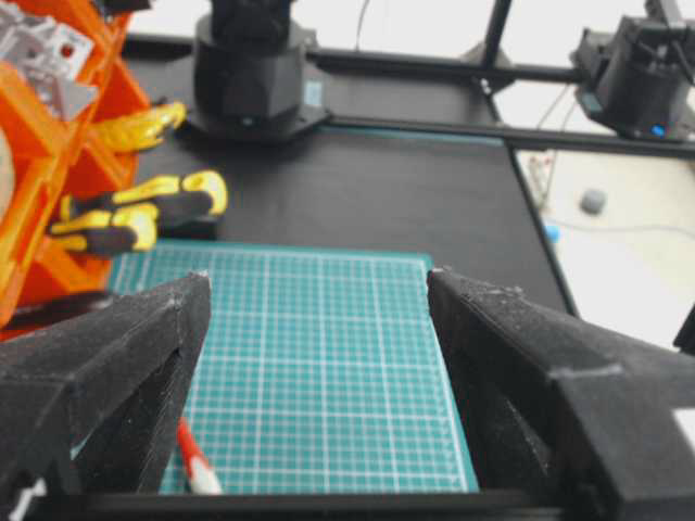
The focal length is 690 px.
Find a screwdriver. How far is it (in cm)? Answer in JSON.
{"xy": [177, 200], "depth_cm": 43.2}
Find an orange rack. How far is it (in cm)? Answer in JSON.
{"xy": [61, 157], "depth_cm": 33.8}
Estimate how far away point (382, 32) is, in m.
2.51
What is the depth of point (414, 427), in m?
0.52
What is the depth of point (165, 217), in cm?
43.5
